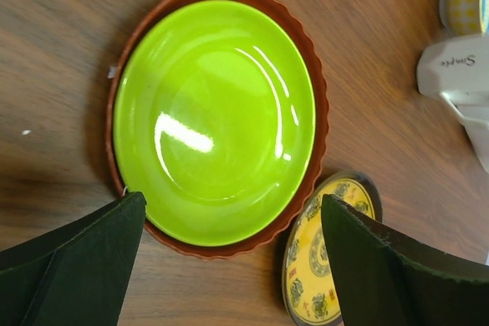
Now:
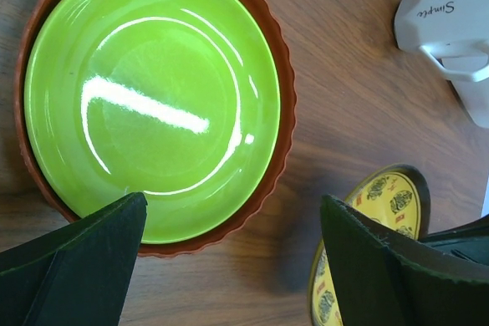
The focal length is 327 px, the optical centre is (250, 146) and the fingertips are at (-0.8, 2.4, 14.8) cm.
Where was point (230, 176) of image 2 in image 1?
[267, 190]
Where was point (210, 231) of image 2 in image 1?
[244, 240]
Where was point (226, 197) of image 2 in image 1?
[264, 209]
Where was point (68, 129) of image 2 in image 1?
[143, 133]
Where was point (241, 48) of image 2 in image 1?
[287, 79]
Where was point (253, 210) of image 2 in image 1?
[282, 226]
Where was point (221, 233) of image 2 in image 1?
[252, 244]
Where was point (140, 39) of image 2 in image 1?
[206, 64]
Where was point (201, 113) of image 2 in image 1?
[246, 131]
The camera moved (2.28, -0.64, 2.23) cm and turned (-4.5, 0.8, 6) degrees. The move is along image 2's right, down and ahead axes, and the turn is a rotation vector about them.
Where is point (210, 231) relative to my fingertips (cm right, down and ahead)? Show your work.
Match in image 1: (244, 240)
Lens distortion: small
With the camera's turn undone = (244, 240) rotated by (4.5, -0.8, -6) degrees = (248, 213)
Shift in x = 248 - 210 = 38 px
Pixels from centre = 248 - 250 = -2 px
Depth = (focal length · move right - pixels from centre · move ahead) / shift = (327 · 2.28 - (-2) · 2.23) / 38 = (745.56 - (-4.46)) / 38 = 750.02 / 38 = 19.7 cm
Right of the camera = (x - centre x) · depth / focal length = (210 - 250) · 19.7 / 327 = -2.4 cm
Down from the camera = (y - centre y) · depth / focal length = (231 - 146) · 19.7 / 327 = 5.1 cm
From the fingertips = (right, down, depth) - fingertips = (-2.4, 5.1, 19.7) - (-0.8, 2.4, 14.8) = (-1.6, 2.7, 4.9) cm
Between the fingers? no
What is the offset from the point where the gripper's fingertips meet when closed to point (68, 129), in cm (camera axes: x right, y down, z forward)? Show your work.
Match in image 1: (143, 133)
Lens distortion: small
With the camera's turn undone = (143, 133) rotated by (4.5, -0.8, -6) degrees = (135, 119)
Shift in x = 135 - 68 = 67 px
Pixels from centre = 135 - 250 = -115 px
Depth = (focal length · move right - pixels from centre · move ahead) / shift = (327 · 2.28 - (-115) · 2.23) / 67 = (745.56 - (-256.45)) / 67 = 1002.01 / 67 = 15.0 cm
Right of the camera = (x - centre x) · depth / focal length = (68 - 250) · 15.0 / 327 = -8.3 cm
Down from the camera = (y - centre y) · depth / focal length = (129 - 146) · 15.0 / 327 = -0.8 cm
From the fingertips = (right, down, depth) - fingertips = (-8.3, -0.8, 15.0) - (-0.8, 2.4, 14.8) = (-7.5, -3.2, 0.2) cm
Between the fingers? no
